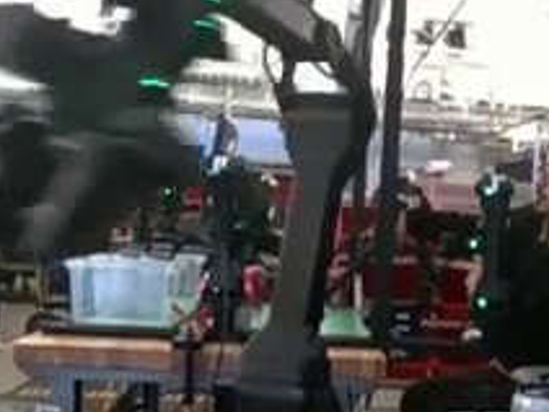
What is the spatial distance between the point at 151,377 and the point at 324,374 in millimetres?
1231

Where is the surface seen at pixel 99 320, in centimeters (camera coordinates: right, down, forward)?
(-42.1, 28.5, 213.9)

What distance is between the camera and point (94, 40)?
0.52 meters

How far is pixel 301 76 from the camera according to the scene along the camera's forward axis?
78.8cm

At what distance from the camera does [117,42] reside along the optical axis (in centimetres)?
52.5

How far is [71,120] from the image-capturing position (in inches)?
20.88

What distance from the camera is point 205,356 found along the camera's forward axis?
1.93 metres

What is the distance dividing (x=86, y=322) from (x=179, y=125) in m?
1.69

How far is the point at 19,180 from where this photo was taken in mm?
538

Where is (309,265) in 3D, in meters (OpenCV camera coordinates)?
(0.034, 0.055, 0.770)

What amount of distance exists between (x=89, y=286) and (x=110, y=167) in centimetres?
166.3

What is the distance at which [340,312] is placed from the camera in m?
2.57

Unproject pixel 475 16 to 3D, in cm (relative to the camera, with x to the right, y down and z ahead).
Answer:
(116.0, -108.1, 484.9)

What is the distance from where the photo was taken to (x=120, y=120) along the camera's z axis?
526 millimetres

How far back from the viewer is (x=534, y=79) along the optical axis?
4.84 metres

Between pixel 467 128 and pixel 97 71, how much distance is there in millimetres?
4571
